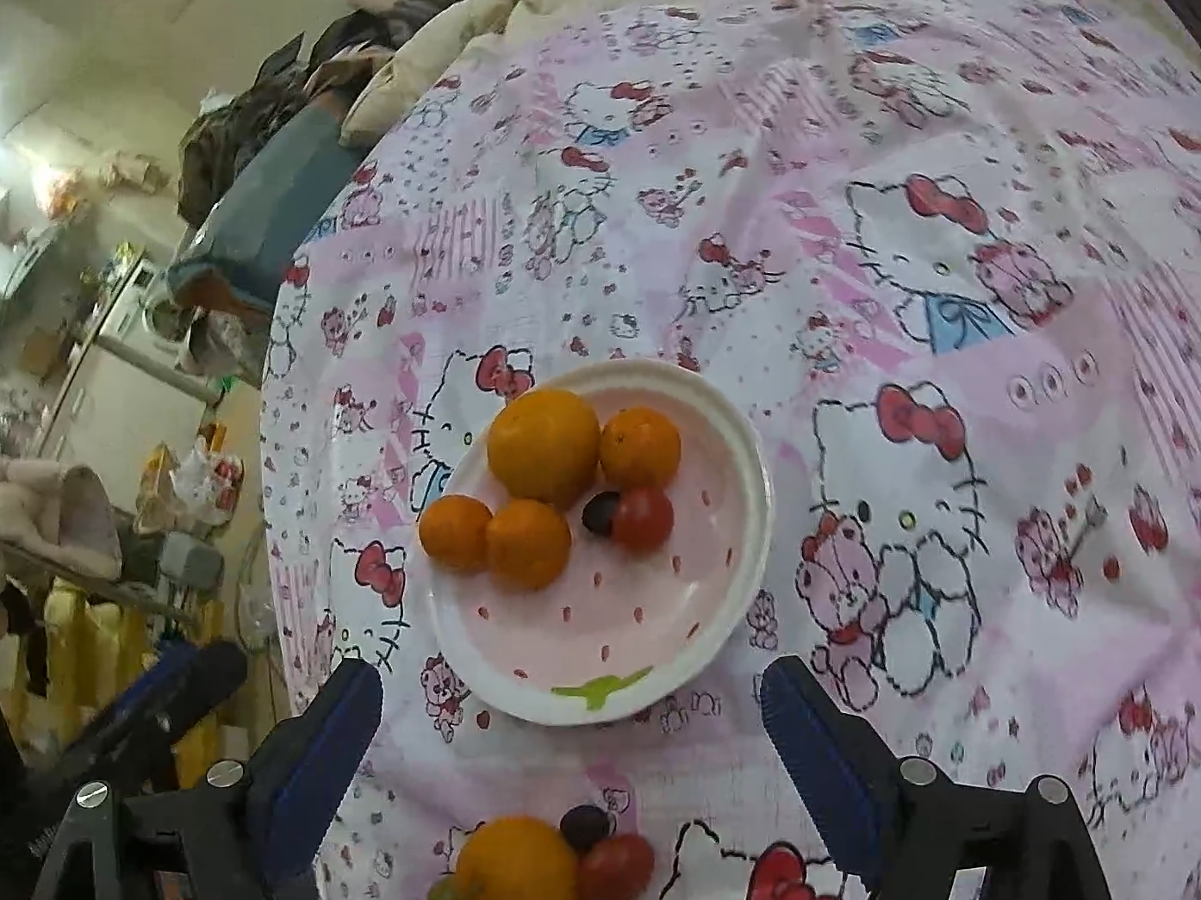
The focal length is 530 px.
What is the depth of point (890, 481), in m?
0.196
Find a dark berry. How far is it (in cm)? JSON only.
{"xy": [584, 823], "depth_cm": 21.9}
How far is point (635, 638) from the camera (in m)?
0.253
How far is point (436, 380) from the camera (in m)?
0.380
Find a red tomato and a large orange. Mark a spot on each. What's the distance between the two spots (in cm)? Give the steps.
Red tomato: pixel (642, 524), depth ≈ 25.2 cm
Large orange: pixel (541, 443), depth ≈ 26.8 cm
Gap across the image ≈ 6.4 cm
Depth gap = 26.8 − 25.2 = 1.6 cm
Distance = √(gap across the image² + depth gap²) = √(6.4² + 1.6²) = 6.6 cm
